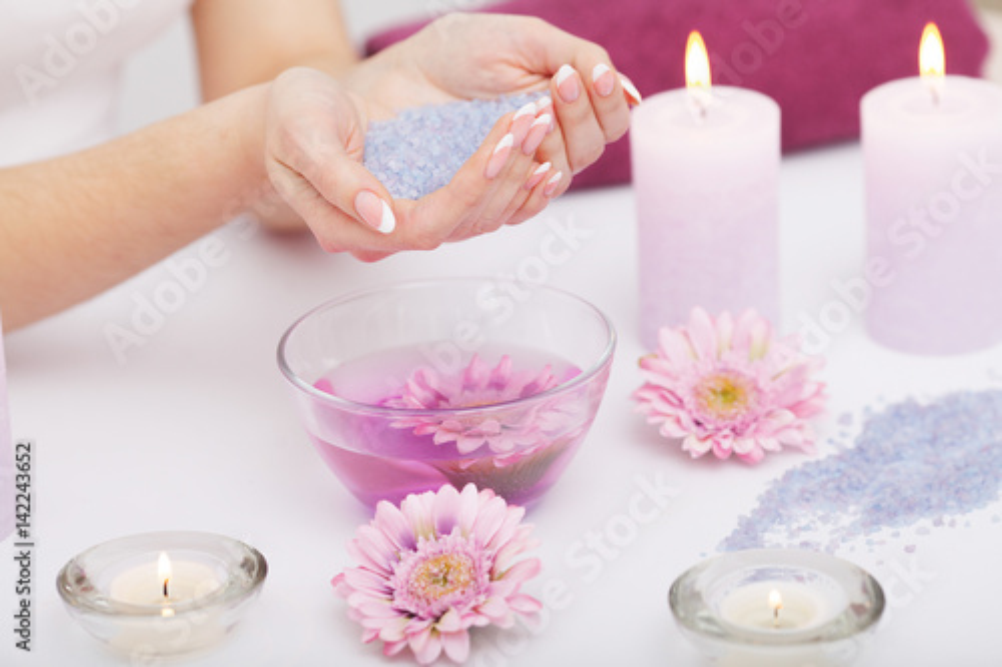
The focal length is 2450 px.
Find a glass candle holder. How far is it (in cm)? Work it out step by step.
Position in the image: (776, 607)
Edges: (670, 605), (882, 611)
Span in pixels = √((882 - 670)² + (611 - 605)²) = 212 px
Actual span ≈ 8.0 cm
Distance from the camera = focal length · actual span / span in pixels = 2450 · 8.0 / 212 = 92.5 cm
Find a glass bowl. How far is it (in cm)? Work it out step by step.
Position in the image: (447, 383)
Edges: (295, 391), (608, 375)
Span in pixels = √((608 - 295)² + (391 - 375)²) = 313 px
Actual span ≈ 13.7 cm
Distance from the camera = focal length · actual span / span in pixels = 2450 · 13.7 / 313 = 107.2 cm
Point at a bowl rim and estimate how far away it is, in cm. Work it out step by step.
Position in the image: (461, 409)
Edges: (277, 357), (614, 345)
Span in pixels = √((614 - 277)² + (357 - 345)²) = 337 px
Actual span ≈ 14.2 cm
Distance from the camera = focal length · actual span / span in pixels = 2450 · 14.2 / 337 = 103.2 cm
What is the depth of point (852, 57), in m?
1.368
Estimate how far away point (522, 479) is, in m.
1.030
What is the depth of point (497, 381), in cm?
107.0
